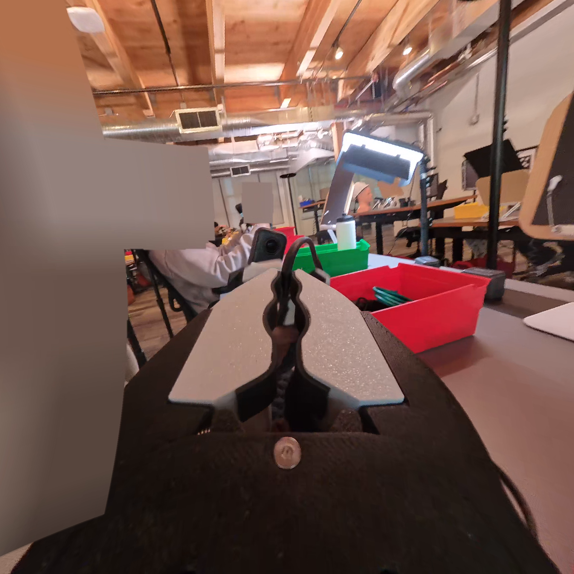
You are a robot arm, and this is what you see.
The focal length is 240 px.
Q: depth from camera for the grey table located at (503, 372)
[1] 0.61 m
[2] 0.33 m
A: [2]
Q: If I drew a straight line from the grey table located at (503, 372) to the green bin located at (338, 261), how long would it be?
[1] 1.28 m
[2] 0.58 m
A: [2]
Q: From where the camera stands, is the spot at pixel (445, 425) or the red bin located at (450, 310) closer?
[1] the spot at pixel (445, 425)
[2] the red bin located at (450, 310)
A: [1]
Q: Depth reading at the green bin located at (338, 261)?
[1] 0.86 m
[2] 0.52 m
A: [1]
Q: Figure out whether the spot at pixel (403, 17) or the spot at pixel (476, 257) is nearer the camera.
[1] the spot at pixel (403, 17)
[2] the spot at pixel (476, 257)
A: [2]
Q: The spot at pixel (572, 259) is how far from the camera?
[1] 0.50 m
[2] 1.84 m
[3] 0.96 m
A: [2]
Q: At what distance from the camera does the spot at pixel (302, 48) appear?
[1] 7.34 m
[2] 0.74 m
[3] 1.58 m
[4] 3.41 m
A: [4]
